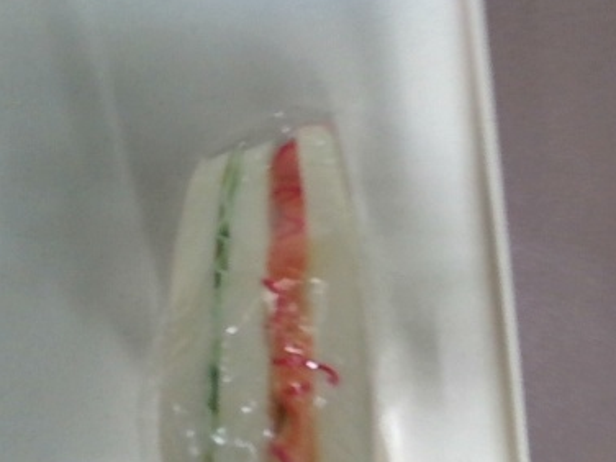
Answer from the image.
So is the cream tray @ (5, 123) further from the camera than 400 millimetres, would you say?
Answer: No.
How far from the camera would you say the spot at (313, 446) is? A rough figure will do.
Answer: ~137 millimetres.
The sandwich @ (271, 418) — depth? A rough figure will do.
Answer: ~138 millimetres.
Please report the distance between the lens and the spot at (230, 189). A rough figure will do.
Answer: ~175 millimetres.
Could you check which is nearer to the camera, the spot at (366, 264) or the spot at (302, 240)?
Answer: The spot at (302, 240).
Please determine how far apart the sandwich @ (271, 418) and the cream tray @ (5, 123) are. A rough figure will do.
Answer: ~139 millimetres.
In the actual world, the spot at (366, 264) is how far from the spot at (302, 240)? A rough figure will do.
Answer: ~54 millimetres.
